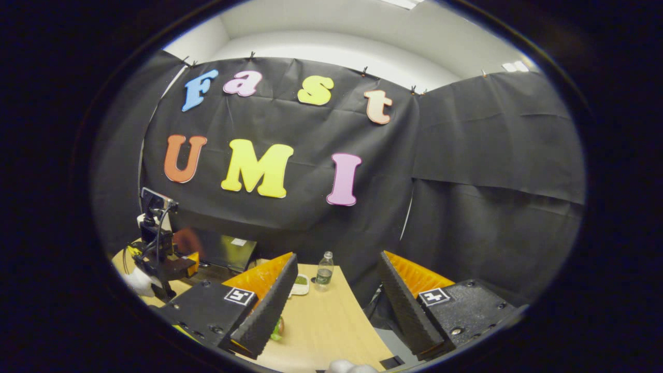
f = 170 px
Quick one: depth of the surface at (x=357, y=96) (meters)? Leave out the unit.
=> 0.897
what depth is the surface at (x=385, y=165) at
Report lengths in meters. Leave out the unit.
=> 0.942
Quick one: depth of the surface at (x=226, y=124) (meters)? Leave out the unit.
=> 0.704
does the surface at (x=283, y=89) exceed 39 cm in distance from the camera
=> yes
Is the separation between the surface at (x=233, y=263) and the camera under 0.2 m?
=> no
